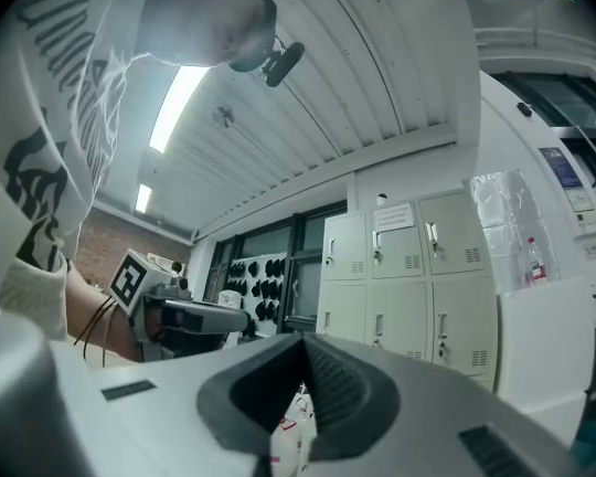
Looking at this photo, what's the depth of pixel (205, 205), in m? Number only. 3.18
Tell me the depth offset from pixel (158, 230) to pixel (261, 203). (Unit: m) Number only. -0.77
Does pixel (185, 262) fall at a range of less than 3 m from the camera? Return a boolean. False
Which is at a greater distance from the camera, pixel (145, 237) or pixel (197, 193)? pixel (145, 237)
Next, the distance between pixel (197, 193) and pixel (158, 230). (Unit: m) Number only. 1.87
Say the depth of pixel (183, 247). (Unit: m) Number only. 4.06
